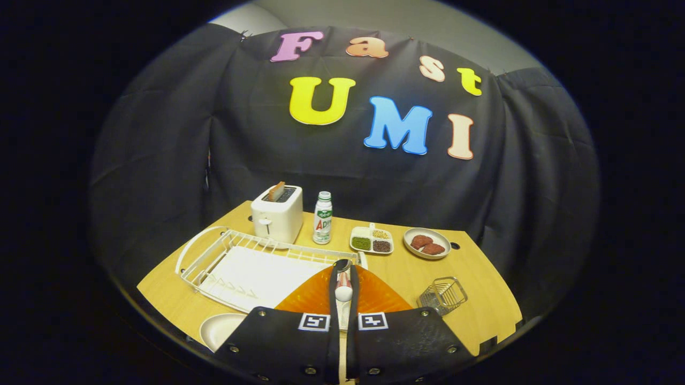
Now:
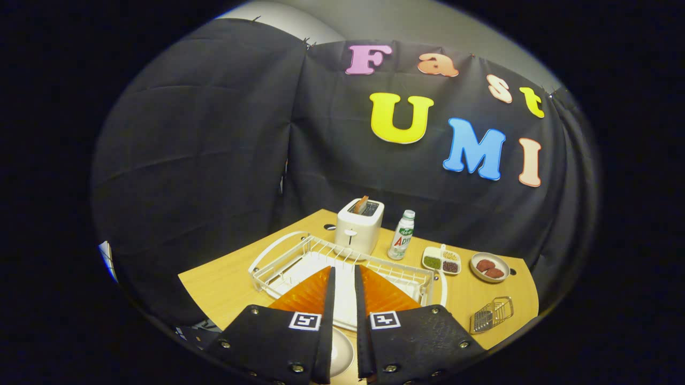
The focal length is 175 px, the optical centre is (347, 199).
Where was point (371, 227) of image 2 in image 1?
[285, 213]
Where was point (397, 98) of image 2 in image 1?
[318, 81]
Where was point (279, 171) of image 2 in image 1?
[203, 167]
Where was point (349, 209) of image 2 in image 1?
[263, 198]
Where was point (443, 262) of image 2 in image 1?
[373, 241]
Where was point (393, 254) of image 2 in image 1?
[318, 238]
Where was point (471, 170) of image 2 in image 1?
[394, 146]
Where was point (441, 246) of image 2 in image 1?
[370, 225]
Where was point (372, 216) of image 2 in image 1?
[286, 202]
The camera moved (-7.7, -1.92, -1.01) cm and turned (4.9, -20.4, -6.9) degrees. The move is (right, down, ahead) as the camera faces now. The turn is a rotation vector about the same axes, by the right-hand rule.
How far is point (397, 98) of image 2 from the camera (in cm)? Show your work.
In image 1: (318, 81)
Lens distortion: too large to triangulate
Estimated depth ~ 75.7 cm
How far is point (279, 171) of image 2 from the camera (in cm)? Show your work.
In image 1: (203, 167)
Lens distortion: too large to triangulate
Estimated depth ~ 101.1 cm
